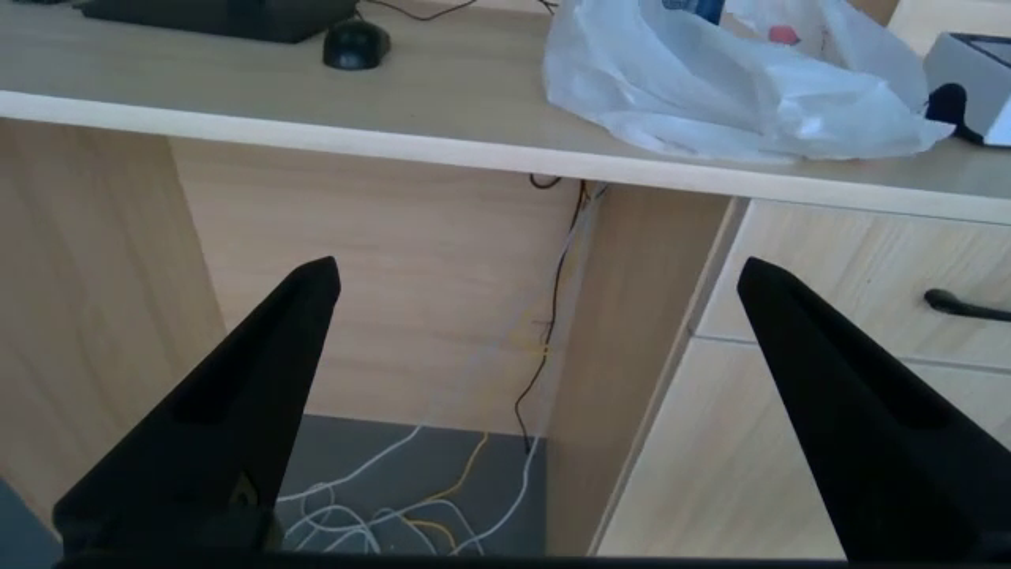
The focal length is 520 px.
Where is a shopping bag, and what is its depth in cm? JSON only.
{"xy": [743, 71], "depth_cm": 29.6}
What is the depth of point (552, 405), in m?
1.138
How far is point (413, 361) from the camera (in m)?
1.135
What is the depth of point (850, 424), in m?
0.088
